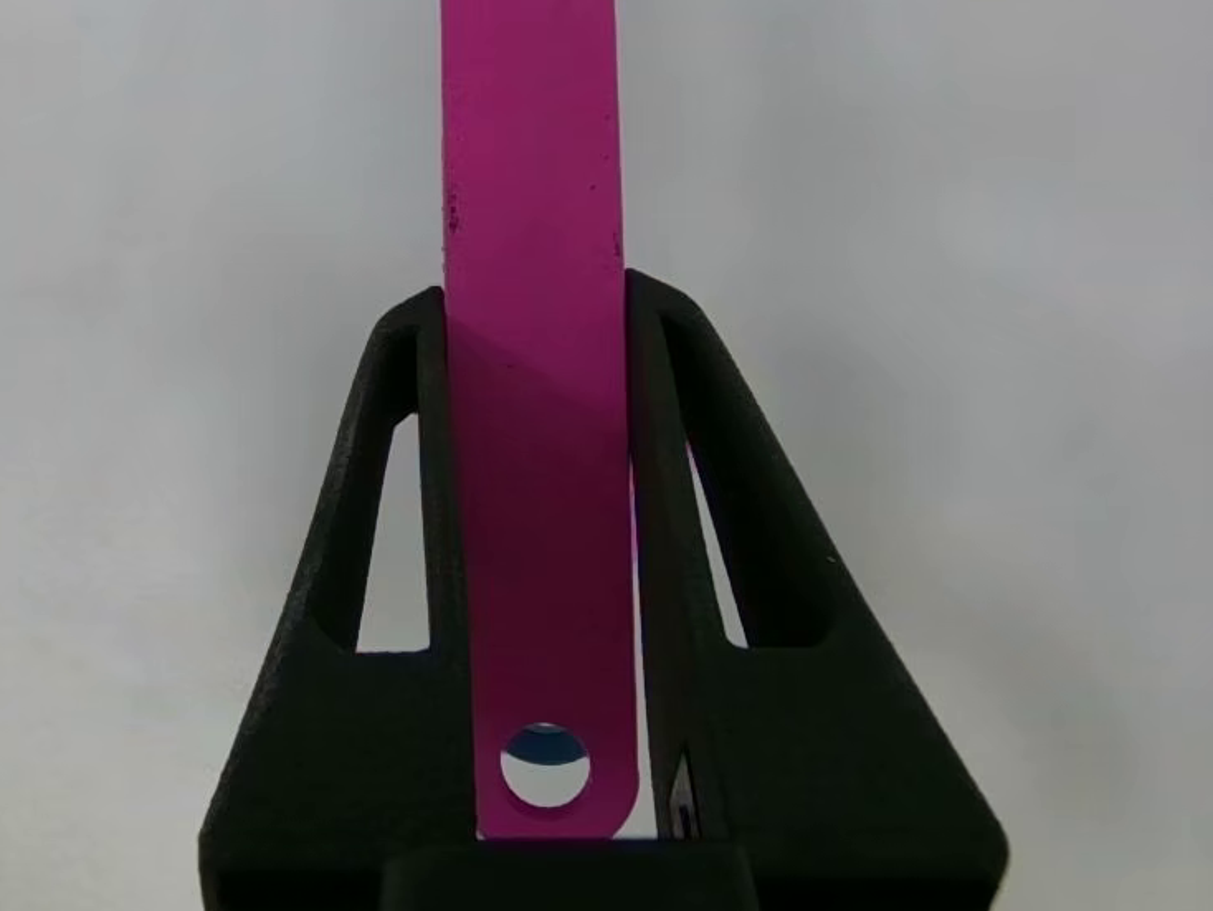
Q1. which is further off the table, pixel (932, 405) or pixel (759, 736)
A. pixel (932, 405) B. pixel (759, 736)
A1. B

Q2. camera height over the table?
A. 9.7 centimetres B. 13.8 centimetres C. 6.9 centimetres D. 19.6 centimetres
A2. D

